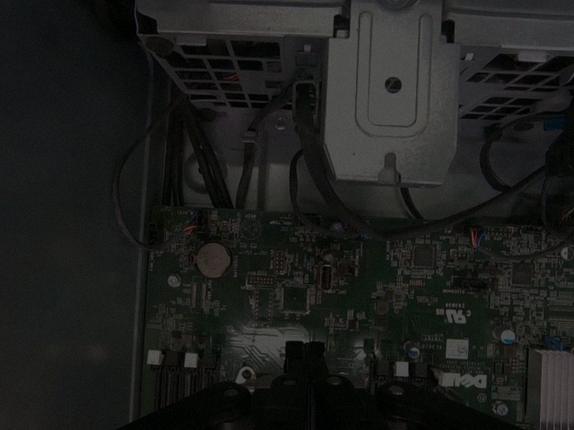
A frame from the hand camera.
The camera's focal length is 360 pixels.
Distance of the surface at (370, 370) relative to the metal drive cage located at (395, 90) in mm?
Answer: About 157 mm apart.
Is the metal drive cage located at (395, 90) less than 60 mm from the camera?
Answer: No
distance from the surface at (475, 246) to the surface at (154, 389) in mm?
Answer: 199 mm
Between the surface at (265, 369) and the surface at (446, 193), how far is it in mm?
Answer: I get 154 mm.
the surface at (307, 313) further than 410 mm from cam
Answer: No
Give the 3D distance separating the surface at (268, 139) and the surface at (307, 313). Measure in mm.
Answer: Close to 110 mm.
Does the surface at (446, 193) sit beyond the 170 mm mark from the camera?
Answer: Yes
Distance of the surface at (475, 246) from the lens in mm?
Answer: Estimated at 190 mm.
